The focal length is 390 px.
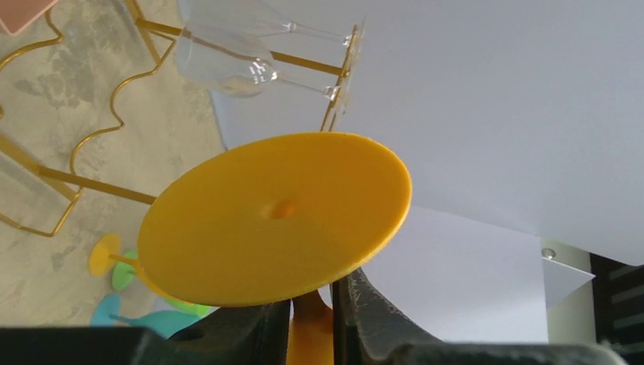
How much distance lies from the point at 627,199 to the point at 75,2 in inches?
42.09

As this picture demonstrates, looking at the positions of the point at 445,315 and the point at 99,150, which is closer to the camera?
the point at 99,150

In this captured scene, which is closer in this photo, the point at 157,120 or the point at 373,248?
the point at 373,248

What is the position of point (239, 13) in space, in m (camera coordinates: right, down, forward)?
(-0.092, -0.189, 0.440)

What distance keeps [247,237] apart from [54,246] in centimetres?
56.5

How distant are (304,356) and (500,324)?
3.226ft

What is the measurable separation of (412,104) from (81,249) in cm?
63.4

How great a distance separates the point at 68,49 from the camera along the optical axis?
48.4cm

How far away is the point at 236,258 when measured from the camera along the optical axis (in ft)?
0.308

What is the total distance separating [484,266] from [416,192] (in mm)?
268

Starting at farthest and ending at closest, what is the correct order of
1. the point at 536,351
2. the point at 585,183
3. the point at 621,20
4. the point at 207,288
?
the point at 585,183 → the point at 621,20 → the point at 207,288 → the point at 536,351

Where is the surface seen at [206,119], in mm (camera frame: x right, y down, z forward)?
(-266, -144, 908)

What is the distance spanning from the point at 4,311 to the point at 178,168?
40.5 cm

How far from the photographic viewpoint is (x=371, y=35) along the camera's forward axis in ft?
2.215

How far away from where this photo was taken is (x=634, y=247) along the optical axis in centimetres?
96.0

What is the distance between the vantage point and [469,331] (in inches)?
35.87

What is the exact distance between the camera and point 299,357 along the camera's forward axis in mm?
102

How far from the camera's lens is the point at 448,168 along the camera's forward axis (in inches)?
35.79

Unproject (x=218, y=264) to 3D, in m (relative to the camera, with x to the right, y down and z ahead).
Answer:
(-0.025, 0.020, 0.093)

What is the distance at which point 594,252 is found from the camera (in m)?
1.030

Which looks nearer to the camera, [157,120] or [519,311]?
[157,120]

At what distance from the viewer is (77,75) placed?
50.7cm

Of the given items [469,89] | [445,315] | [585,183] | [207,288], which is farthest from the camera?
[445,315]
